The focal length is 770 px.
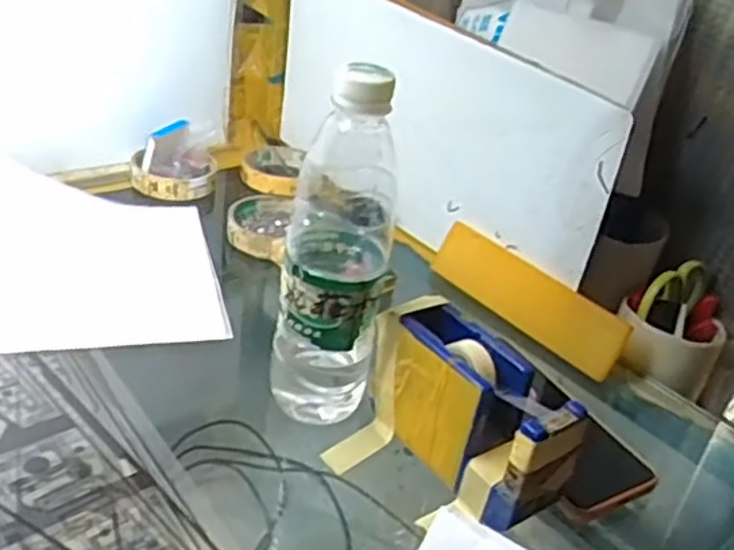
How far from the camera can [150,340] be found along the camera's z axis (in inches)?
22.08

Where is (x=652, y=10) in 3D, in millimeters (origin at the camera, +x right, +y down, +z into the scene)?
(242, -225, 647)

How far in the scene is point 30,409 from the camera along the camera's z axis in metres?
0.48

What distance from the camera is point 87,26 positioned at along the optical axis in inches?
29.42

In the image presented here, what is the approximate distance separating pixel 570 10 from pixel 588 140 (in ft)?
0.58

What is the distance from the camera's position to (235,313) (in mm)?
829

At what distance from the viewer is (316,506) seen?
0.66 meters

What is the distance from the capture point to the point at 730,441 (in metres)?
0.56

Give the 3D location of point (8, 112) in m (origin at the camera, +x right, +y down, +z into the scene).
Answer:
(-0.339, -0.154, 0.728)

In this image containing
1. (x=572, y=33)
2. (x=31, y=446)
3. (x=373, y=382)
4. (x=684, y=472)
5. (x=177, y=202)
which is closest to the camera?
(x=31, y=446)

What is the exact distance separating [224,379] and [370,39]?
384mm

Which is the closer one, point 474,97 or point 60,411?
point 60,411

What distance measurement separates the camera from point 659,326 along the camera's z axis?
1.986 ft

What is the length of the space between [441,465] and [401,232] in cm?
32.5

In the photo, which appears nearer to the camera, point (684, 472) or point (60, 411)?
point (60, 411)

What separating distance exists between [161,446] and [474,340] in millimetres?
199

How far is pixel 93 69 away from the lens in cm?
75.5

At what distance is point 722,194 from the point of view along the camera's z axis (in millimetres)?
651

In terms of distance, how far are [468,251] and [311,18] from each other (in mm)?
305

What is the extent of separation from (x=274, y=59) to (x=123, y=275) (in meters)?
0.36

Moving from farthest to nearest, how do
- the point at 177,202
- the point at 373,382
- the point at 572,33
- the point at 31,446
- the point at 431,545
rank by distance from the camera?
the point at 177,202
the point at 572,33
the point at 373,382
the point at 31,446
the point at 431,545

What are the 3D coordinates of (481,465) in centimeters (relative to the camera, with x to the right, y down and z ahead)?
(6.6, 11.0, 44.2)

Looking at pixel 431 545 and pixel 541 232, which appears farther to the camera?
pixel 541 232
